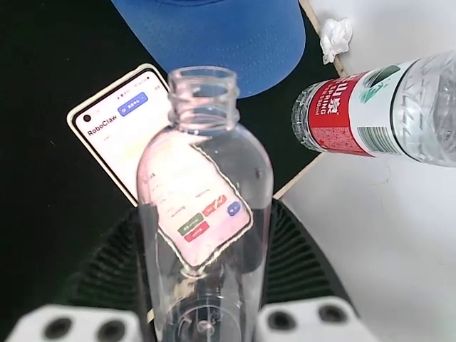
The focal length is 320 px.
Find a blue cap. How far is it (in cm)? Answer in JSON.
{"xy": [214, 36], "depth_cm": 24.3}
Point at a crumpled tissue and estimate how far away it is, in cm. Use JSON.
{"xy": [336, 36], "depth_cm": 28.3}
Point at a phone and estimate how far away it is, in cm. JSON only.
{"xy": [122, 121], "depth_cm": 24.1}
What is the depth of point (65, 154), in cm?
23.4
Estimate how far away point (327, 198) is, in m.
0.378
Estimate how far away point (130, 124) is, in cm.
24.4
